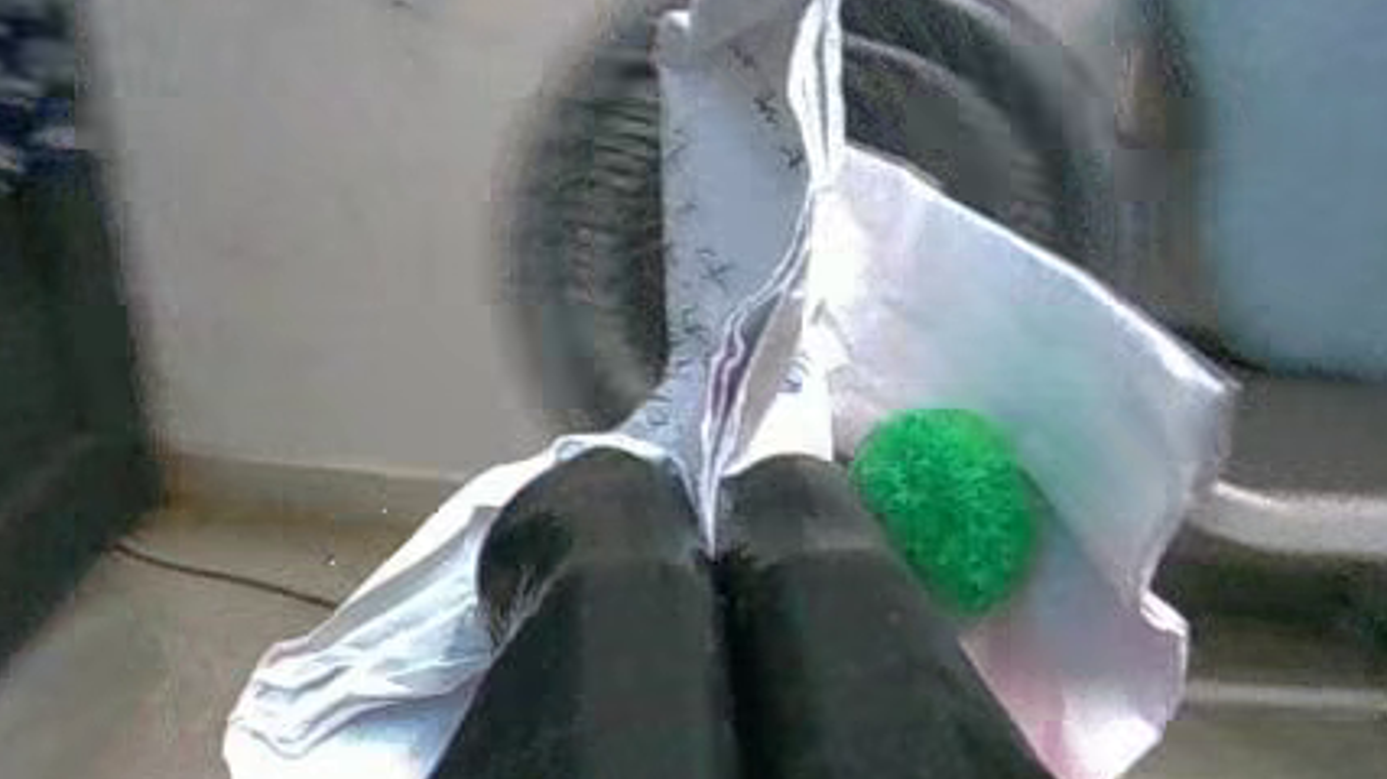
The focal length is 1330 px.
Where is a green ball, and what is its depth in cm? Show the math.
Pixel: (950, 501)
Edge pixels: (900, 412), (1015, 593)
Size in pixels = √((1015 − 900)² + (593 − 412)²) = 214 px
Real size ≈ 1.9 cm
Distance from the camera = focal length × real size / size in pixels = 1330 × 1.9 / 214 = 11.8 cm
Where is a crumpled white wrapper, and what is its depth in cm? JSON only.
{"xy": [855, 332], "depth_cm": 12.4}
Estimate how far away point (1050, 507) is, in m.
0.118
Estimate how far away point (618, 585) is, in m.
0.074
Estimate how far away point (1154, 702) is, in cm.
11.9
